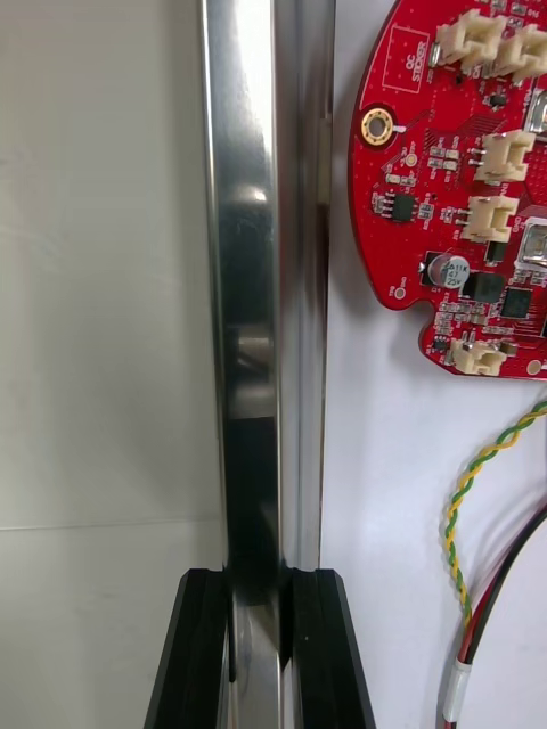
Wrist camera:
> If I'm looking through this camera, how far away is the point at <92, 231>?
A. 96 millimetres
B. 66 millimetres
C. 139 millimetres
A
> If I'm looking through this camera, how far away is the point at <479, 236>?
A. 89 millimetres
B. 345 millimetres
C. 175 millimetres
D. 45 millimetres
A
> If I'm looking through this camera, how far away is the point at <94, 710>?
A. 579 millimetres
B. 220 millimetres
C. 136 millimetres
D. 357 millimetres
C
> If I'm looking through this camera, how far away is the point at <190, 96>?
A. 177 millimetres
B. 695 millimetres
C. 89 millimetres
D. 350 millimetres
C
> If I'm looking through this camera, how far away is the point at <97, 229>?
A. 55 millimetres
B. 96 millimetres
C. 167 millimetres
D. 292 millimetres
B
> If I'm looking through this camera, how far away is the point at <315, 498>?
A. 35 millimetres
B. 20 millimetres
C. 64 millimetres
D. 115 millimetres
D
